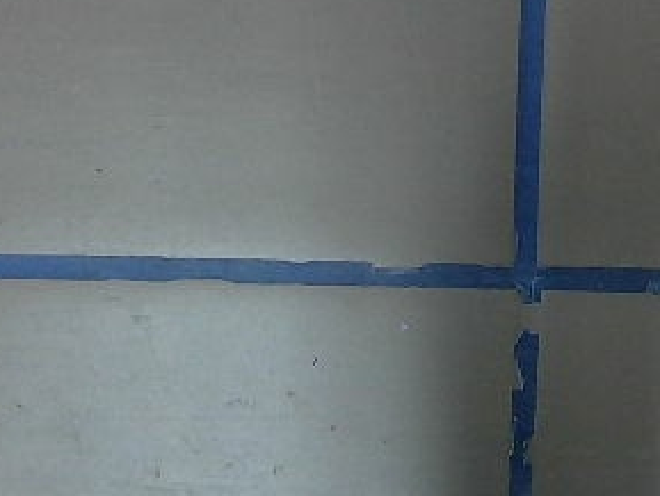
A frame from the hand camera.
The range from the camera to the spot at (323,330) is 43 cm.
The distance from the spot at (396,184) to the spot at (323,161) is 3 cm.
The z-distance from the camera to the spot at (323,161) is 43 cm.
